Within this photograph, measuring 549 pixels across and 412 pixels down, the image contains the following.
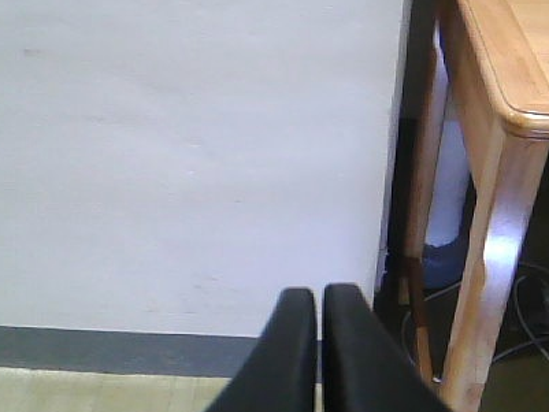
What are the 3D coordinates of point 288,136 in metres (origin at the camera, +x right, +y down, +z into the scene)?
(0.018, -0.093, 0.894)

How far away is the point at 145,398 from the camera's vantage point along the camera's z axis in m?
1.18

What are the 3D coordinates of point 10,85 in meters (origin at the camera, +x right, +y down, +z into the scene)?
(-0.334, -0.154, 0.880)

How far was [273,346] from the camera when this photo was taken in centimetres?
9.6

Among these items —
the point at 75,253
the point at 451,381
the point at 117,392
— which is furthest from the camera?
the point at 117,392

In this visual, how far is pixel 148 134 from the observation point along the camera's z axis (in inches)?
35.84

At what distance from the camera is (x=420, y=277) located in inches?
50.80

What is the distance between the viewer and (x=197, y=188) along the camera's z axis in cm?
96.3

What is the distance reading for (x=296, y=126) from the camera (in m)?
0.88

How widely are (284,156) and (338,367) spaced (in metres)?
0.83

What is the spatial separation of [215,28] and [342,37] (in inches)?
6.01

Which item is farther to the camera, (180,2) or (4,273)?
(4,273)

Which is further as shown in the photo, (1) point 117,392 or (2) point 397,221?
(2) point 397,221

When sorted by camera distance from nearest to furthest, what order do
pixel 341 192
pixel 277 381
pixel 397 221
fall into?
pixel 277 381, pixel 341 192, pixel 397 221

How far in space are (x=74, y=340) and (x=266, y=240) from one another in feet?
1.32

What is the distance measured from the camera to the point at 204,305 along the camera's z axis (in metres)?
1.12

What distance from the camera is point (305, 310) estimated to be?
0.350ft

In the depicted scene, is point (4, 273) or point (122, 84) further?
point (4, 273)

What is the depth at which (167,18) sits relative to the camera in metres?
0.80

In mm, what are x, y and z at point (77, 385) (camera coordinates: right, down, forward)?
(-332, 302, 1203)

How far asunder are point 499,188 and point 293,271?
51.1 cm

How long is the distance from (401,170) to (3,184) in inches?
26.01

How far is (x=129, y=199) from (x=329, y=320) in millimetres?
907
